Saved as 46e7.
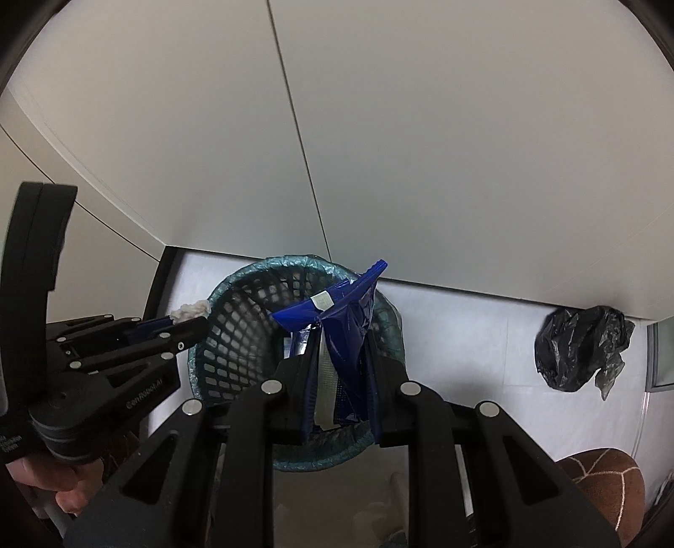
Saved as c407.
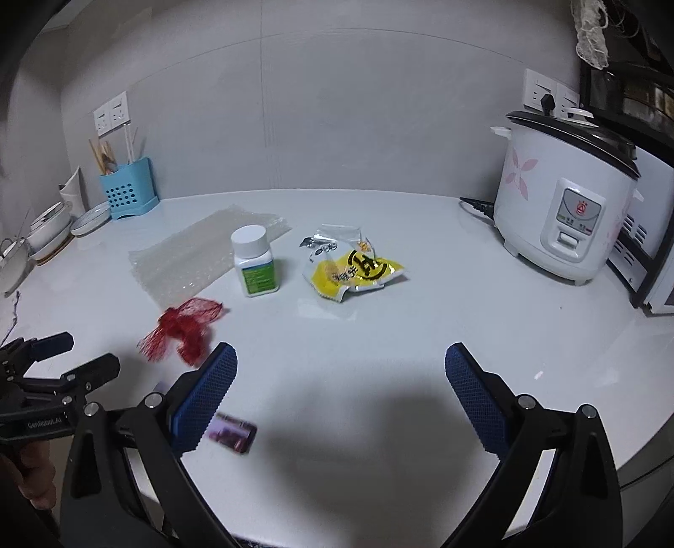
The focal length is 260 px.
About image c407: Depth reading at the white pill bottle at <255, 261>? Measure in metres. About 0.245 m.
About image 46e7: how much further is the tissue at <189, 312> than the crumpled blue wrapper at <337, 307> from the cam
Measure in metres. About 0.057 m.
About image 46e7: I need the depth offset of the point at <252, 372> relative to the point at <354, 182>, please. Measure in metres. About 0.189 m.
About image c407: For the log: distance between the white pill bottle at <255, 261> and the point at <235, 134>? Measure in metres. About 0.366 m.
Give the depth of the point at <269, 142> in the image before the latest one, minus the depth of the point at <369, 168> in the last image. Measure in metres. -0.280 m.
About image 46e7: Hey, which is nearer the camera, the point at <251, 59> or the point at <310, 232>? The point at <251, 59>.
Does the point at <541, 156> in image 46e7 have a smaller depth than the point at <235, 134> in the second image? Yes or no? Yes.
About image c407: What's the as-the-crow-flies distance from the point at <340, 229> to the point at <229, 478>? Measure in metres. About 0.341 m.
